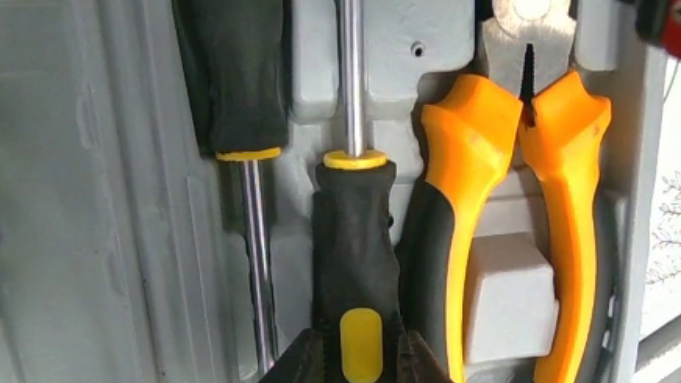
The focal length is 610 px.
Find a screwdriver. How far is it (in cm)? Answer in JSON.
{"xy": [356, 271], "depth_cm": 13.5}
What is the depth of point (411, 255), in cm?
14.9
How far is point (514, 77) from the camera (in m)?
0.140
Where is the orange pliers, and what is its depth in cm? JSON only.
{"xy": [474, 127], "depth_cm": 13.6}
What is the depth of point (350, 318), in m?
0.137
